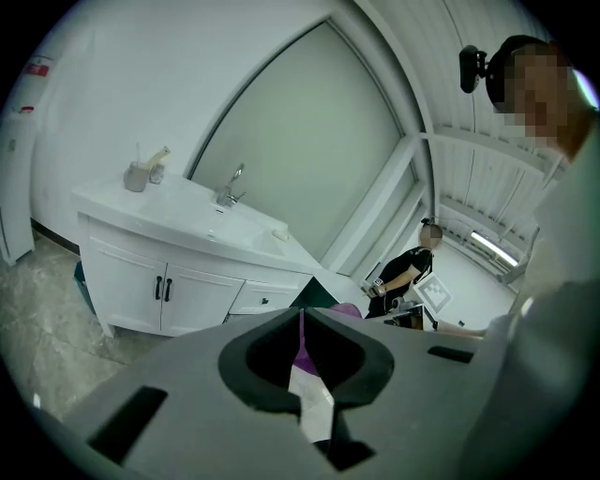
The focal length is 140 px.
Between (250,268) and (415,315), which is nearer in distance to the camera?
(415,315)

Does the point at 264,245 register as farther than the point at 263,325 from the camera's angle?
Yes

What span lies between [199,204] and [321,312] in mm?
767

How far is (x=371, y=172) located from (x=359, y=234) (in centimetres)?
74.0

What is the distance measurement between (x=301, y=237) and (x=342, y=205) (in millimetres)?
568

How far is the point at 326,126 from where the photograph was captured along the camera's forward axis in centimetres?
95.5

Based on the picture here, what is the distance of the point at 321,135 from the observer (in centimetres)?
97.7

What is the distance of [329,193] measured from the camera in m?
1.300

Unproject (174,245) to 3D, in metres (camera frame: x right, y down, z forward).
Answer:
(-0.365, 0.014, 0.331)

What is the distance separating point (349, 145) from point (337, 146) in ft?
0.471

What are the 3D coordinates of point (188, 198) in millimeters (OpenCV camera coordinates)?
(-540, -204, 564)

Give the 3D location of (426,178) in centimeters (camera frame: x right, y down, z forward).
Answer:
(212.8, -105.1, 181.7)

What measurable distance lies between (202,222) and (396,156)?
6.768 feet

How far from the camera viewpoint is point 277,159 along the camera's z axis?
0.934 meters

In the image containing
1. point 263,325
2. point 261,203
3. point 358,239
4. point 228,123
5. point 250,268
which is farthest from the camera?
point 358,239

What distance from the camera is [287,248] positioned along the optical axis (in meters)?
0.760

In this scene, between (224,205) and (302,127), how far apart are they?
31.26 inches

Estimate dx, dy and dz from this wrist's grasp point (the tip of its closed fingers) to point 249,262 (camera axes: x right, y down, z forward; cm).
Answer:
(-19.3, 2.9, 38.3)

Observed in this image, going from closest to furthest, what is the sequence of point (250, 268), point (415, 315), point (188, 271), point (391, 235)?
1. point (415, 315)
2. point (188, 271)
3. point (250, 268)
4. point (391, 235)

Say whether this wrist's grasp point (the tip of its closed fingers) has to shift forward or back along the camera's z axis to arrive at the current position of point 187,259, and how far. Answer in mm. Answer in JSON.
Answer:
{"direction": "forward", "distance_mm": 261}

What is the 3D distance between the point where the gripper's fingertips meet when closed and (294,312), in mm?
19

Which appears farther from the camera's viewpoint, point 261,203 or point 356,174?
point 356,174

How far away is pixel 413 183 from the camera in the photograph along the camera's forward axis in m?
2.035

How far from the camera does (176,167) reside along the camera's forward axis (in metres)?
0.555

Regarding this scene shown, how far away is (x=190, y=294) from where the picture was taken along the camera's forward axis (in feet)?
1.439

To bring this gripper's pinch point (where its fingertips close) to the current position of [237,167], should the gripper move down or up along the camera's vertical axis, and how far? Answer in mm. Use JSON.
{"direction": "up", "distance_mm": 541}

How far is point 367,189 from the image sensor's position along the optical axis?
1543mm
